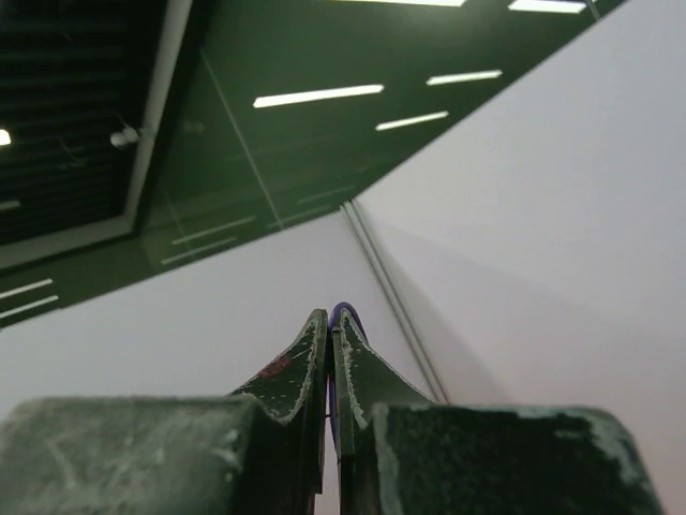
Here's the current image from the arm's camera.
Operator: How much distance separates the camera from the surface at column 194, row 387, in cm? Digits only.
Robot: 75.3
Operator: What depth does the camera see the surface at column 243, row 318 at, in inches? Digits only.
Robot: 32.9
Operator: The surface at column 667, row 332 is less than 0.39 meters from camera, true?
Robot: no
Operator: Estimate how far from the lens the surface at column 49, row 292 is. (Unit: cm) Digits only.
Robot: 412.3
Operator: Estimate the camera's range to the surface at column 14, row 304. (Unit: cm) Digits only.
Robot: 396.9
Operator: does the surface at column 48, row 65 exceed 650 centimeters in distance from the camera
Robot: no
